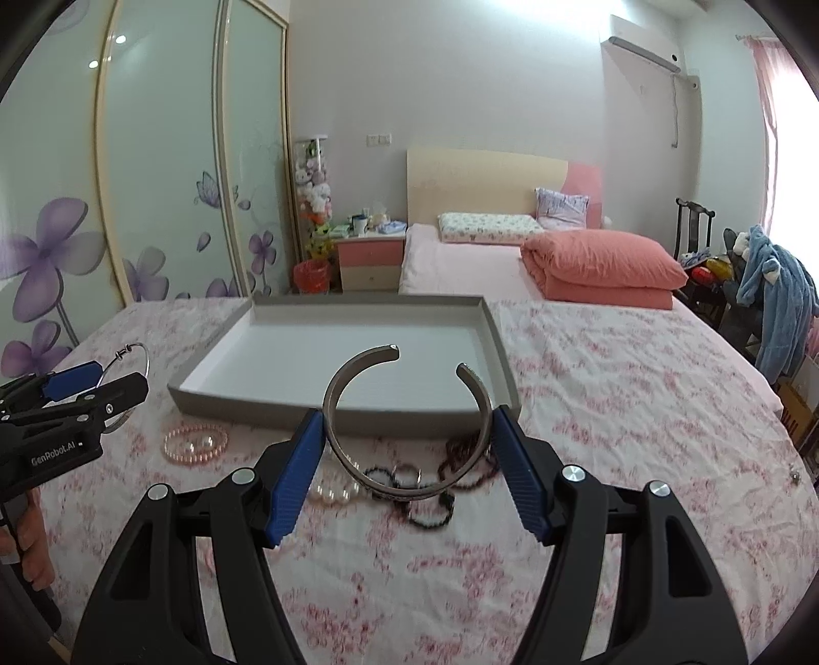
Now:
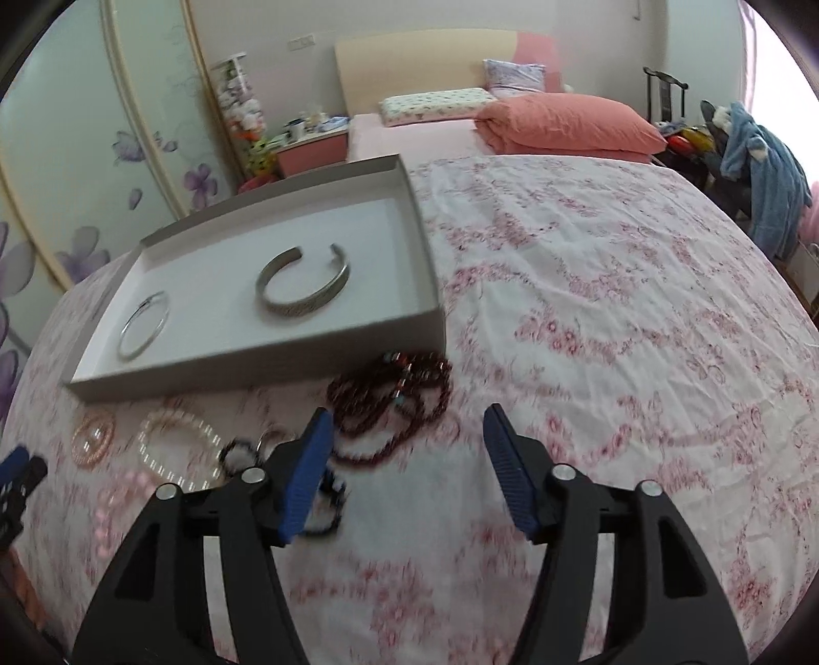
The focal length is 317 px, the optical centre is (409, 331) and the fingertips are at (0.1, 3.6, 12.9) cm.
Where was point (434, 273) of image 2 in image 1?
[514, 385]
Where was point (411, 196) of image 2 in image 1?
[493, 331]
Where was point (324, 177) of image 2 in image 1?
[418, 300]
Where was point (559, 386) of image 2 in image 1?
[576, 458]
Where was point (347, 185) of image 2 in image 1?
[437, 311]
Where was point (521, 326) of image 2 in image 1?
[556, 425]
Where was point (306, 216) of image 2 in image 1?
[403, 327]
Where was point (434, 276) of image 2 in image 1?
[514, 387]
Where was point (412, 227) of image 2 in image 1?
[493, 353]
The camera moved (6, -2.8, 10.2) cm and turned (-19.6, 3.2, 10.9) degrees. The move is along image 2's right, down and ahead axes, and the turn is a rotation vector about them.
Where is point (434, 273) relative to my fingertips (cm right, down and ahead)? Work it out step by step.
Match in image 1: (514, 385)
Lens distortion: too large to triangulate
Depth ≈ 15.1 cm
Right of the camera = (x - centre x) * depth / focal length = (434 - 409) * 15.1 / 317 = 1.2 cm
Down from the camera = (y - centre y) * depth / focal length = (273 - 331) * 15.1 / 317 = -2.8 cm
From the fingertips = (right, down, depth) - fingertips = (1.2, -2.8, 15.1) - (0.1, 3.6, 12.9) = (1.1, -6.4, 2.2) cm
Between the fingers? no
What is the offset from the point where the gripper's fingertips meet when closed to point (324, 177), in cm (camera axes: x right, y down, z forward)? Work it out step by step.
Match in image 1: (418, 300)
Lens distortion: too large to triangulate
Depth ≈ 27.4 cm
Right of the camera ≈ -8.2 cm
Down from the camera ≈ -15.0 cm
From the fingertips = (right, down, depth) - fingertips = (-8.2, -15.0, 27.4) - (0.1, 3.6, 12.9) = (-8.3, -18.6, 14.5) cm
Between the fingers? no
